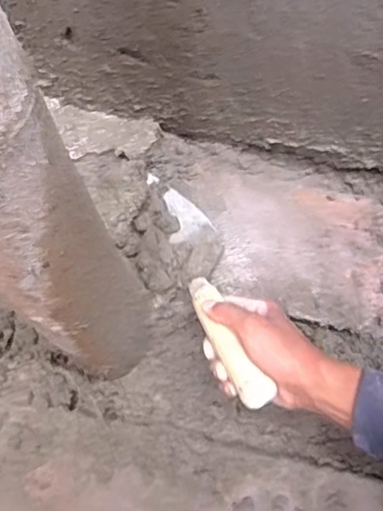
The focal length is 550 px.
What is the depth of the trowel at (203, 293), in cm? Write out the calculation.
Edge pixels: (173, 189), (256, 410)
Actual size: about 23.7 cm
Size in the image = sqrt((256 - 173)^2 + (410 - 189)^2) = 236 px
Depth = focal length * actual size / size in the image = 550 * 23.7 / 236 = 55.2 cm
